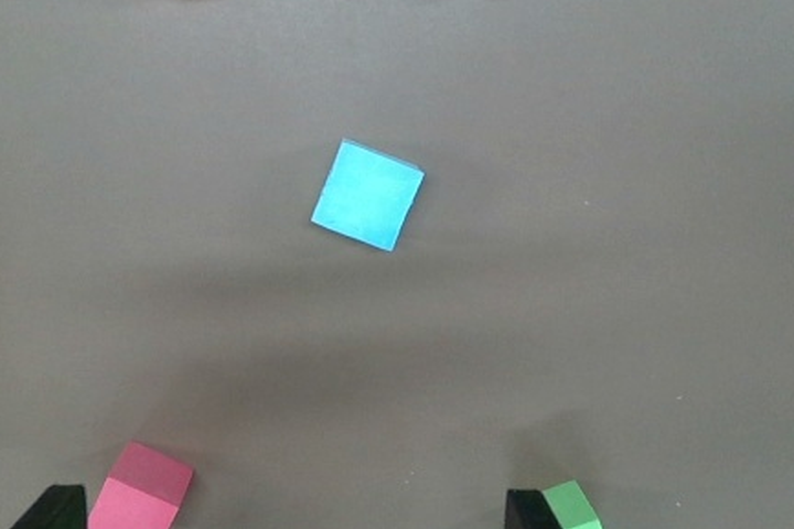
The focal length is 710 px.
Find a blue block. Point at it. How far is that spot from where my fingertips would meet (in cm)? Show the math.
Where the fingertips would meet: at (299, 504), depth ≈ 16.4 cm
Blue block: at (368, 193), depth ≈ 49.0 cm
Ahead = object depth - fingertip depth = 49.0 - 16.4 = 32.6 cm
Right of the fingertips ≈ 2.7 cm
Down from the fingertips ≈ -9.2 cm
Distance = sqrt(ahead^2 + right^2 + down^2) = sqrt(32.6^2 + 2.7^2 + (-9.2)^2) = 34.0 cm
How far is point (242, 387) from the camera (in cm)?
57.9
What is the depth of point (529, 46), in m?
0.530
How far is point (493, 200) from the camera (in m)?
0.552
